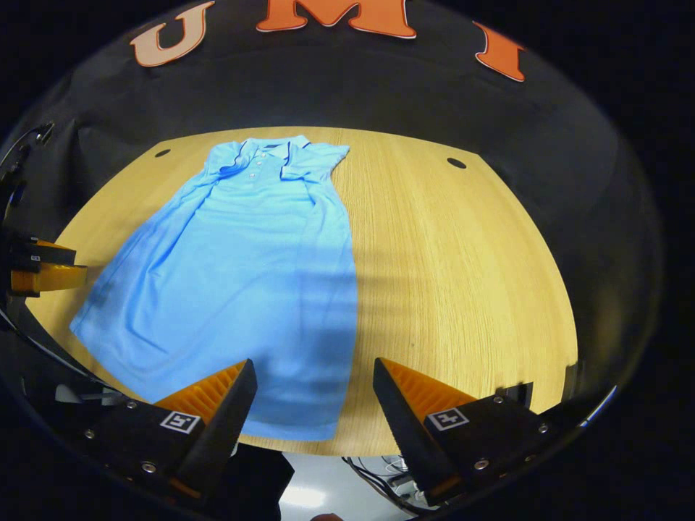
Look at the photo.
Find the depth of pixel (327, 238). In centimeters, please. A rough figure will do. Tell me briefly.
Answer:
From where the picture was taken, pixel (327, 238) is about 27cm away.
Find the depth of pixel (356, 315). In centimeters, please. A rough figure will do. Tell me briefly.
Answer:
From where the picture was taken, pixel (356, 315) is about 21cm away.
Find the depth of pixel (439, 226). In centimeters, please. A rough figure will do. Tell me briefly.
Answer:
From where the picture was taken, pixel (439, 226) is about 32cm away.
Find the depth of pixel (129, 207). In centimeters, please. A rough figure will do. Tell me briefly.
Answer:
From where the picture was taken, pixel (129, 207) is about 29cm away.
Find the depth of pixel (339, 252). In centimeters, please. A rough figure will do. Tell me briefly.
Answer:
From where the picture was taken, pixel (339, 252) is about 26cm away.
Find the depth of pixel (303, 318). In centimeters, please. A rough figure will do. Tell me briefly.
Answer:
From where the picture was taken, pixel (303, 318) is about 20cm away.
